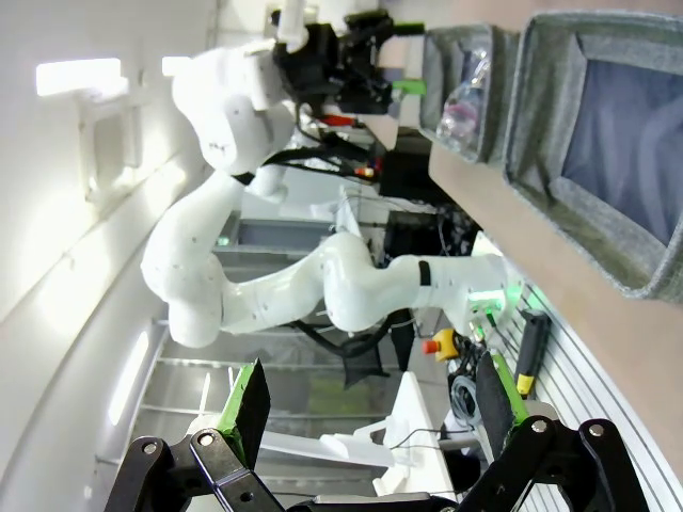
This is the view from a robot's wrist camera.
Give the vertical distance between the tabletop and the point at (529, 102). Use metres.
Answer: 0.053 meters
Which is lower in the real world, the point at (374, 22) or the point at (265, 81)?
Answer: the point at (374, 22)
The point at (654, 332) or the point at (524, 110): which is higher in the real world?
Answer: the point at (524, 110)
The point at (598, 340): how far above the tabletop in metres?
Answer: 0.000 meters
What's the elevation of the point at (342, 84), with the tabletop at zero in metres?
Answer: 0.277 meters
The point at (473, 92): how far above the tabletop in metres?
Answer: 0.049 meters
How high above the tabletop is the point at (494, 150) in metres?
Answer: 0.039 meters
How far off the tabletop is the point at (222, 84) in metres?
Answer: 0.426 meters
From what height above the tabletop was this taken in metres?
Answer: 0.326 meters
